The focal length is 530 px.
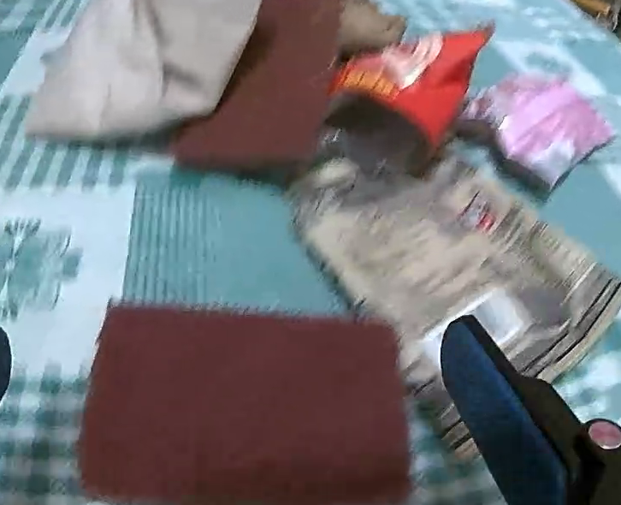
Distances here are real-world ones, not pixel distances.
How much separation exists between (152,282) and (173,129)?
0.069 m

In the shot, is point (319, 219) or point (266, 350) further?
point (319, 219)

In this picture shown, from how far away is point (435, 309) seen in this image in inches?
6.61

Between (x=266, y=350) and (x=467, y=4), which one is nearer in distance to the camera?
(x=266, y=350)

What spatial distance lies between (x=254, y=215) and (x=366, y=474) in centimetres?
10.7

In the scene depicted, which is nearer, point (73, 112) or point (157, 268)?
point (157, 268)

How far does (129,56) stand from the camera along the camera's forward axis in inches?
7.55

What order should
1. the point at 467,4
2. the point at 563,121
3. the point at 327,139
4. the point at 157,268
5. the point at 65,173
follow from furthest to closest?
the point at 467,4 → the point at 563,121 → the point at 327,139 → the point at 65,173 → the point at 157,268

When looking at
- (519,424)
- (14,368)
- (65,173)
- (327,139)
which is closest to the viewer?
(519,424)

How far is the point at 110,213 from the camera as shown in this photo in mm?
185

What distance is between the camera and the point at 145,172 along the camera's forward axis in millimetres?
203

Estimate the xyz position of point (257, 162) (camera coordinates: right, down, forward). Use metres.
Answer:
(-0.020, -0.034, 0.197)

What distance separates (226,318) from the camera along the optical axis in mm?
145

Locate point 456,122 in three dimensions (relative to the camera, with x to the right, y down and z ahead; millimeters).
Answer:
(71, -60, 242)

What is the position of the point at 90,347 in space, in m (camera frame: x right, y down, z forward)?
(-0.065, 0.030, 0.148)

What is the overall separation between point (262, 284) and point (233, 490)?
0.242 ft

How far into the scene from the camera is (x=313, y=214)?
0.194 m

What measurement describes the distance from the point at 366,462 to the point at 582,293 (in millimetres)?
105

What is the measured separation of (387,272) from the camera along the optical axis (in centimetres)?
17.7

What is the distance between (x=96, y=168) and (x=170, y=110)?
0.040 meters

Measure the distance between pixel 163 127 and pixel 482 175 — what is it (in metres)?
0.138

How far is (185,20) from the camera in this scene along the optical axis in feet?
0.636

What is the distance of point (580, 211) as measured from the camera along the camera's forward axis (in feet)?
0.762
